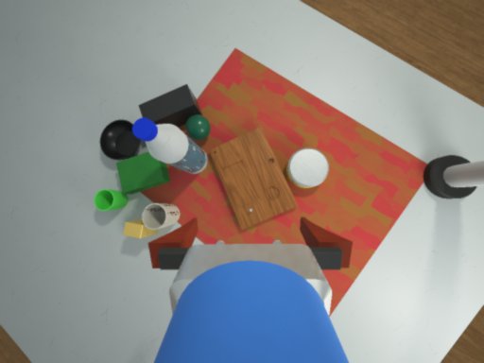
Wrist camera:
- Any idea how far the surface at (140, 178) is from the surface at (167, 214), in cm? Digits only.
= 12.0
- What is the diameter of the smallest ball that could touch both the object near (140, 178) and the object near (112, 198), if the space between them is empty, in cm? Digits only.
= 1.0
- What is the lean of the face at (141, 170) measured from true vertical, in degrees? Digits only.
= 90
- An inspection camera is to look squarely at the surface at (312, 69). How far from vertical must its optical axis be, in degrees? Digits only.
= 0
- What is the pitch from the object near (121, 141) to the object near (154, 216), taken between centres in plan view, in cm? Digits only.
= 21.5
